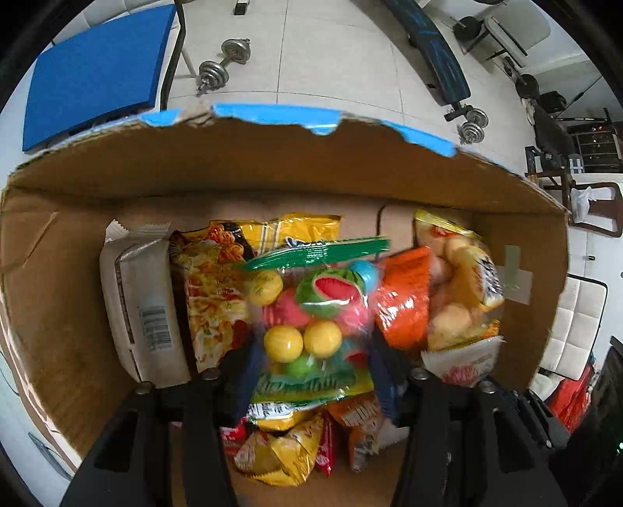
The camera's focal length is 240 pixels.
<question>How far do you reckon the surface at (164,278) is from the surface at (465,351)?
(A) 31.7 cm
(B) 18.6 cm</question>
<answer>B</answer>
<question>farther from camera: the surface at (362,198) than the surface at (164,278)?
(A) No
(B) Yes</question>
<answer>B</answer>
<question>The surface at (465,351) closer than the surface at (118,266)?
(A) Yes
(B) No</question>
<answer>B</answer>
<question>What depth would a depth sensor at the camera report for the surface at (298,366)?
(A) 4.9 cm
(B) 10.6 cm
(C) 2.3 cm</question>
<answer>B</answer>
<question>Find the depth of the surface at (142,256).
(A) 10.3 cm
(B) 18.1 cm</question>
<answer>A</answer>
<question>Give me the range from the camera to the surface at (250,223).
(A) 21.6 cm
(B) 13.6 cm</question>
<answer>B</answer>
